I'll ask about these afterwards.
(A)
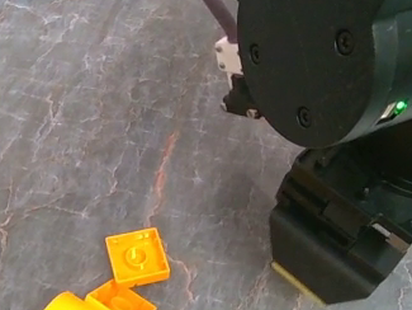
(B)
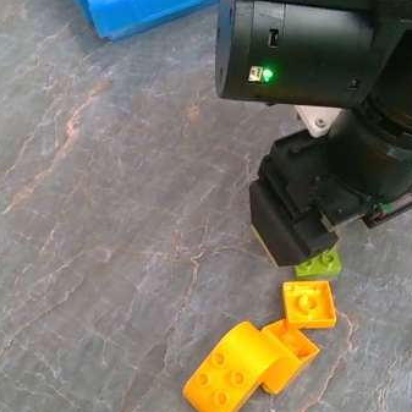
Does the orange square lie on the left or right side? right
